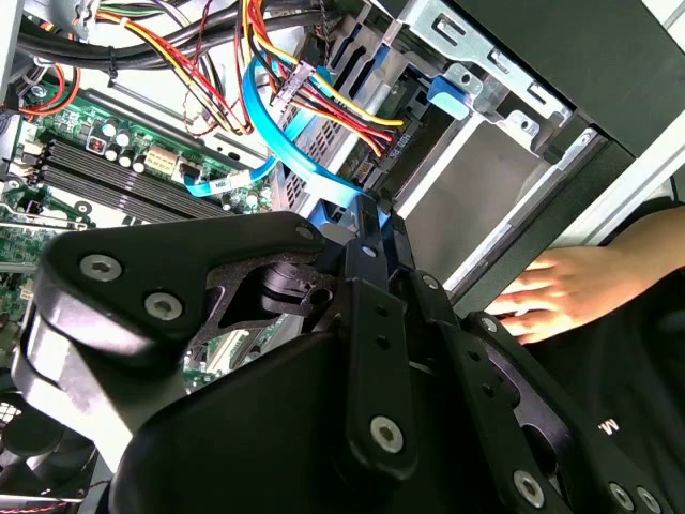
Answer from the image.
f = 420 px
Question: How far away from the viewer does the surface at column 226, row 338 sit?
Answer: Approx. 41.6 cm

Question: which one closer to camera, the surface at column 32, row 155 or the surface at column 146, row 281?
Answer: The surface at column 146, row 281

Question: Give an estimate of the distance between the surface at column 226, row 338 and the surface at column 474, row 272.
Answer: Approx. 28.2 cm

